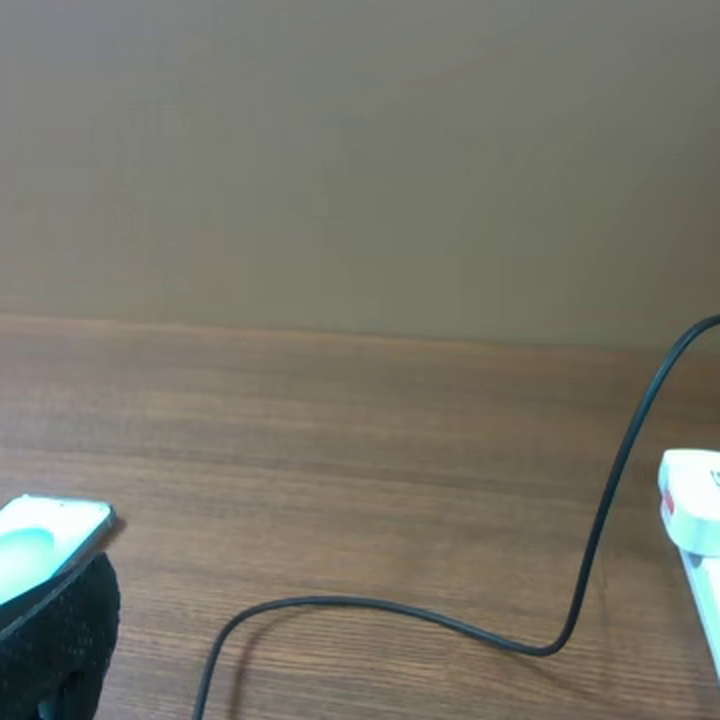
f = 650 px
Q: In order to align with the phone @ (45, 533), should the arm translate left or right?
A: left
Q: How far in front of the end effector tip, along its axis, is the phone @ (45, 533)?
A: around 8.5 in
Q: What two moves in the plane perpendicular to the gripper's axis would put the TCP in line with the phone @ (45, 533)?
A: 8.6 in to the left / 6.7 in down
